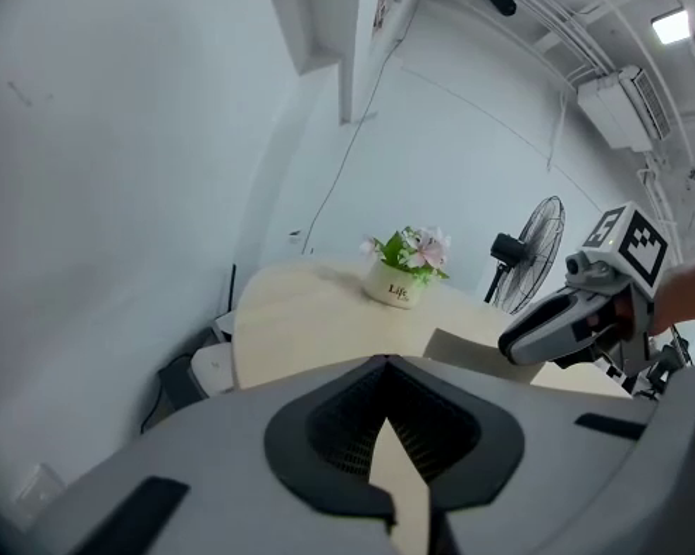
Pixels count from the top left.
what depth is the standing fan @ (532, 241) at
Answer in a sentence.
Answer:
From where the picture was taken, the standing fan @ (532, 241) is about 0.90 meters away.
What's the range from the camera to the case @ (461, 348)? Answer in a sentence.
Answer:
The camera sees the case @ (461, 348) at a depth of 0.23 meters.
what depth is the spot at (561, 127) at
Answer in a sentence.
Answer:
The estimated depth of the spot at (561, 127) from the camera is 1.12 meters.
